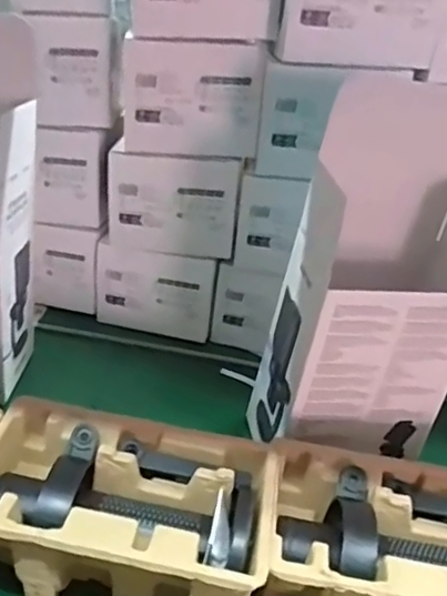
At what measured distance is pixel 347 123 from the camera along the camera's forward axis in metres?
0.597

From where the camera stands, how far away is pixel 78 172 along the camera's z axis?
777mm

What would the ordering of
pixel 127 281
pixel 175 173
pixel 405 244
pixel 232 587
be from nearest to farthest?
pixel 232 587 → pixel 405 244 → pixel 175 173 → pixel 127 281

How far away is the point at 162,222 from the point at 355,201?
23.5 cm

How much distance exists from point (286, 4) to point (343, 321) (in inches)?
12.78

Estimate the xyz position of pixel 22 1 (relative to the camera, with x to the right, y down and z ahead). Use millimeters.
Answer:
(-213, -310, 702)

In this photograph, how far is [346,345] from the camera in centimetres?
57.1

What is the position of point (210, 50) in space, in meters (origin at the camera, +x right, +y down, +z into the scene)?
(-0.016, -0.254, 0.701)

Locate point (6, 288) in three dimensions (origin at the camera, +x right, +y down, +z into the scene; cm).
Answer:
(-21.8, -1.0, 63.3)

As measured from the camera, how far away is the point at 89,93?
0.744 meters

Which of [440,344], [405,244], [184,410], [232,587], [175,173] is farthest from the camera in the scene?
[184,410]

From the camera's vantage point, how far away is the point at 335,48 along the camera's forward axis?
678 mm

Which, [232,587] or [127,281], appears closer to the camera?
[232,587]

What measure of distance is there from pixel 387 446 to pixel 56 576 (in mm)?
346

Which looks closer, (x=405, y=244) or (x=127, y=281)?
(x=405, y=244)

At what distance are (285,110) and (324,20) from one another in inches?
3.53

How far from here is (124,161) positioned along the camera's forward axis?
0.738m

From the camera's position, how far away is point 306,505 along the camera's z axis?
1.775 feet

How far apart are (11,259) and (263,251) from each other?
11.65 inches

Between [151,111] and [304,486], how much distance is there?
0.428 m

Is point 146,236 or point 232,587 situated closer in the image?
point 232,587

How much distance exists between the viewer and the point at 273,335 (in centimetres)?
67.4

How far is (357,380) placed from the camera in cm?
59.5
